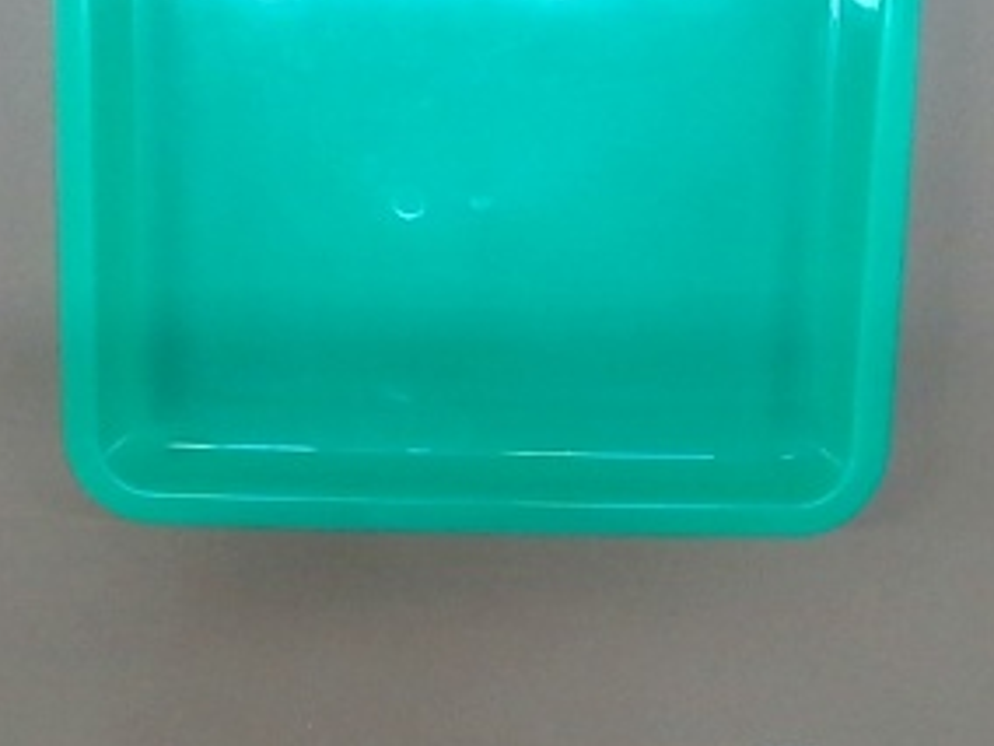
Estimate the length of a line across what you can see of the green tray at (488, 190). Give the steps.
Real size ≈ 33.1 cm
Edge pixels: (58, 185), (908, 208)
Size in pixels = √((908 − 58)² + (208 − 185)²) = 850 px
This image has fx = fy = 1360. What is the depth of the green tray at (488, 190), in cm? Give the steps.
Distance from the camera = focal length × real size / size in pixels = 1360 × 33.1 / 850 = 53.0 cm
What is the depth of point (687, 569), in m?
0.578
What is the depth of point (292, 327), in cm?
56.1
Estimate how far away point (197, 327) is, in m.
0.561
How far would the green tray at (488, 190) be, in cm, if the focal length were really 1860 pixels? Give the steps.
Distance from the camera = focal length × real size / size in pixels = 1860 × 33.1 / 850 = 72.4 cm
